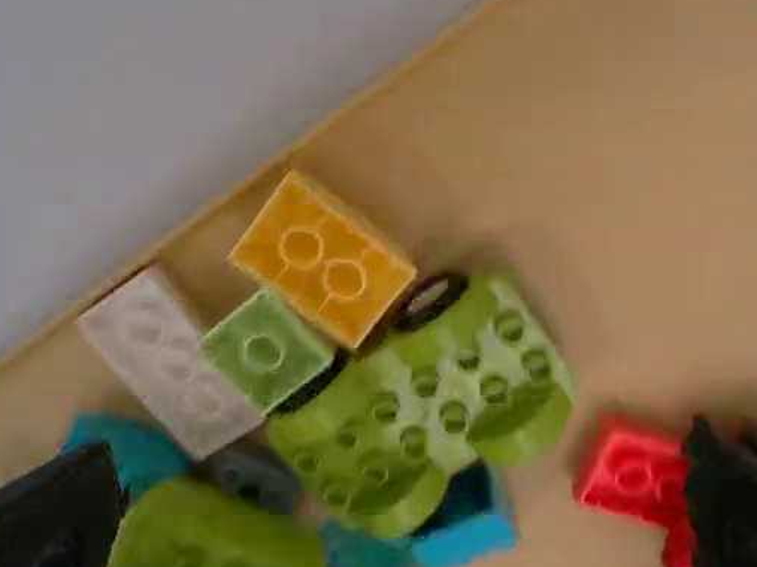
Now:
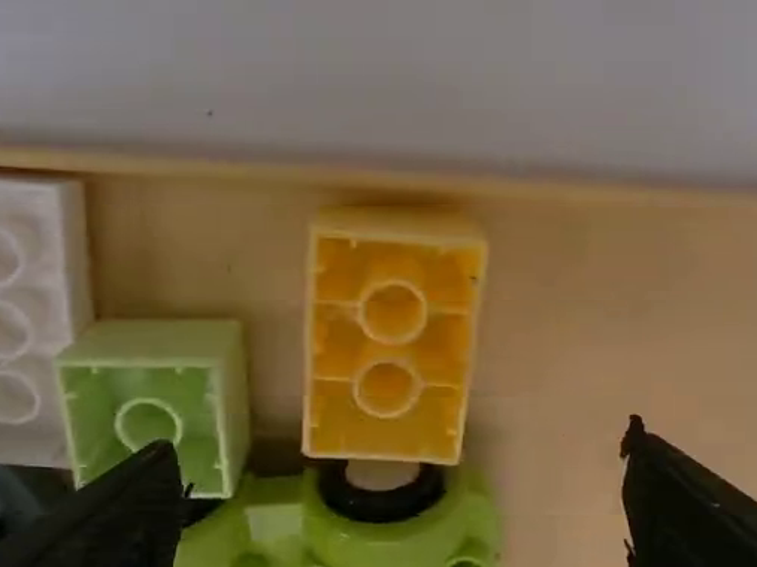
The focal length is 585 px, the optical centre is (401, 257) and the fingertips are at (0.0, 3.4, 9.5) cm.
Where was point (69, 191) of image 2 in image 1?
[154, 272]
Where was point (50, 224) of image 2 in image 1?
[160, 296]
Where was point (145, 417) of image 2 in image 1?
[260, 347]
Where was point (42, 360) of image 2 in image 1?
[208, 374]
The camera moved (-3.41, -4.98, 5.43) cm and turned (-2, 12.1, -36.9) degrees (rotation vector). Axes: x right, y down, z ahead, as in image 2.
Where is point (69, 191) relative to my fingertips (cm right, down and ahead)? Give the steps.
In image 1: (154, 272)
Lens distortion: small
With the camera's turn undone = (154, 272) rotated by (2, -12.1, 36.9) degrees = (53, 42)
Shift in y = 42 - 191 = -149 px
Pixels from centre = 42 - 257 = -215 px
Depth = (focal length × move down - pixels from centre × move ahead) / shift = (585 × (-4.98) - (-215) × 5.43) / (-149) = (-2913.3 - (-1167.45)) / (-149) = -1745.85 / (-149) = 11.7 cm
Right of the camera = (x - centre x) × depth / focal length = (69 - 401) × 11.7 / 585 = -6.6 cm
Down from the camera = (y - centre y) × depth / focal length = (191 - 257) × 11.7 / 585 = -1.3 cm
From the fingertips = (right, down, depth) - fingertips = (-6.6, -1.3, 11.7) - (0.0, 3.4, 9.5) = (-6.6, -4.7, 2.2) cm
Between the fingers? no
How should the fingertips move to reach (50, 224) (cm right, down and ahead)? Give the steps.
In image 1: (160, 296)
Lens distortion: small
With the camera's turn undone = (160, 296) rotated by (2, -12.1, 36.9) degrees = (43, 68)
Shift in y = 68 - 224 = -156 px
Pixels from centre = 68 - 257 = -189 px
Depth = (focal length × move down - pixels from centre × move ahead) / shift = (585 × (-4.98) - (-189) × 5.43) / (-156) = (-2913.3 - (-1026.27)) / (-156) = -1887.03 / (-156) = 12.1 cm
Right of the camera = (x - centre x) × depth / focal length = (50 - 401) × 12.1 / 585 = -7.3 cm
Down from the camera = (y - centre y) × depth / focal length = (224 - 257) × 12.1 / 585 = -0.7 cm
From the fingertips = (right, down, depth) - fingertips = (-7.3, -0.7, 12.1) - (0.0, 3.4, 9.5) = (-7.3, -4.1, 2.6) cm
Between the fingers? no
